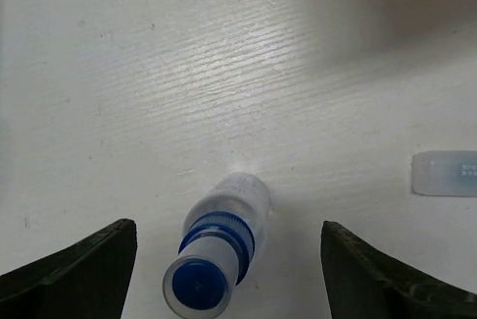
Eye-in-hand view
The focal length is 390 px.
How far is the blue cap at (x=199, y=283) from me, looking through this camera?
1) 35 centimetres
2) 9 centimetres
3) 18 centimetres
2)
